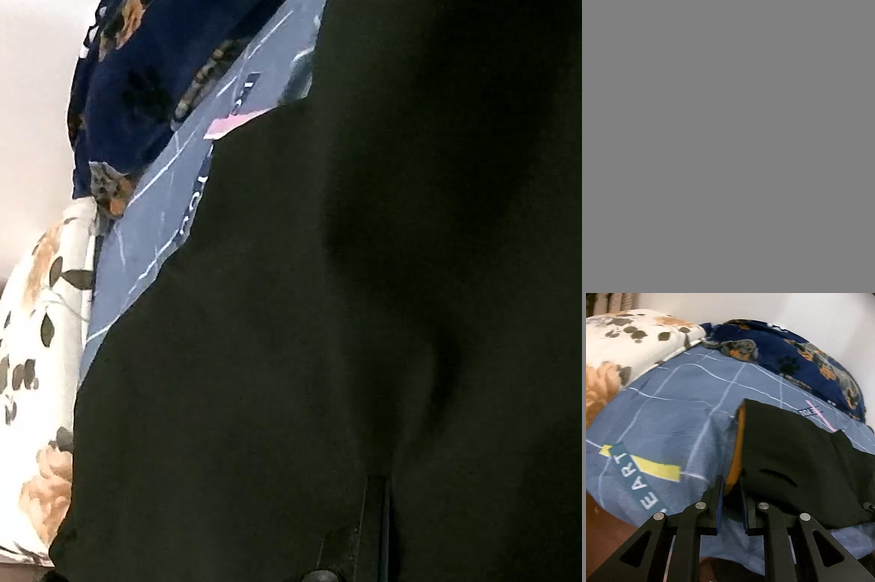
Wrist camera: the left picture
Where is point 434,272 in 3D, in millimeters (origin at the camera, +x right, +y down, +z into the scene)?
(36, -5, 115)

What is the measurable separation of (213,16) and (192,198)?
177mm

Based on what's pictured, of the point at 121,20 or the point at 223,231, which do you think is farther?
the point at 121,20

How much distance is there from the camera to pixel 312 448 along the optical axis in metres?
0.140

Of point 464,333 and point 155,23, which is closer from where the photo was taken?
point 464,333

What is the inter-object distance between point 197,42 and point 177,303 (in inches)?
10.99

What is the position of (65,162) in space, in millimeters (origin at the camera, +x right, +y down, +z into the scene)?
(-422, -247, 757)

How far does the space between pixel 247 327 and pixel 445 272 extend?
98mm

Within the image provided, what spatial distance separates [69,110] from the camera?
0.606 meters

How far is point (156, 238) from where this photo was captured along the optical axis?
0.426 m

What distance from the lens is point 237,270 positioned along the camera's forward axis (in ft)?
0.701

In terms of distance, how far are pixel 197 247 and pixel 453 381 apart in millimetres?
177

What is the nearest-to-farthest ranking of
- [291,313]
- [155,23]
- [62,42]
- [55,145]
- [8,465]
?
[291,313] < [155,23] < [62,42] < [8,465] < [55,145]

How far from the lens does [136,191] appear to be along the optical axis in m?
0.533

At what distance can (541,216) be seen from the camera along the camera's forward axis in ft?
0.330

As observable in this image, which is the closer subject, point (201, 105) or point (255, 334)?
point (255, 334)

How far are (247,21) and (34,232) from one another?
749 mm

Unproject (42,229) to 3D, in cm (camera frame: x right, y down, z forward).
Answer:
(-54.5, -15.2, 90.2)

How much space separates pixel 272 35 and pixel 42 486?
25.34 inches

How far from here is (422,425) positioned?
0.108 meters

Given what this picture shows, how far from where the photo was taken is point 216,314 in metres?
0.214

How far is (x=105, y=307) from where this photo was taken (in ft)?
1.861

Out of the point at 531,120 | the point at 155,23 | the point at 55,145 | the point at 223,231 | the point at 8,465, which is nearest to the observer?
the point at 531,120
